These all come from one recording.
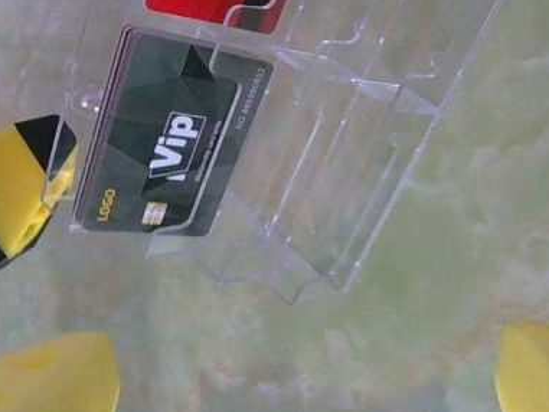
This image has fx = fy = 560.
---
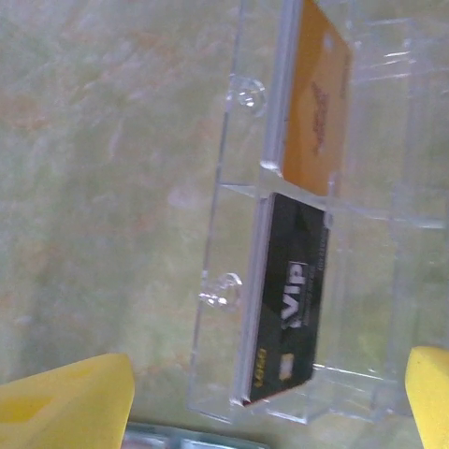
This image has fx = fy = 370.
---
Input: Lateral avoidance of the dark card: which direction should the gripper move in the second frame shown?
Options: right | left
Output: left
